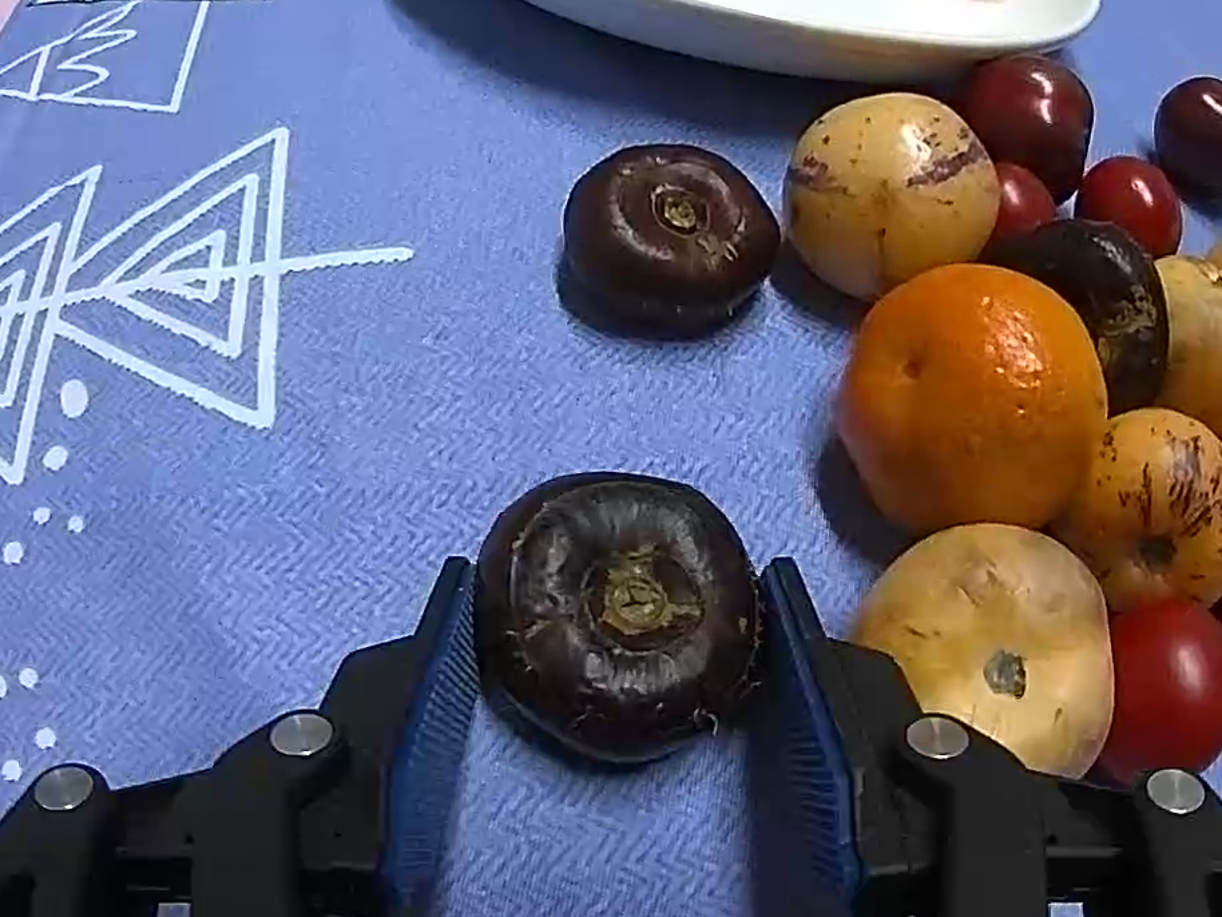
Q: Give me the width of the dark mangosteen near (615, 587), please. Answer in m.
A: 0.039
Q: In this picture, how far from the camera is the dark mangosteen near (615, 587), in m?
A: 0.109
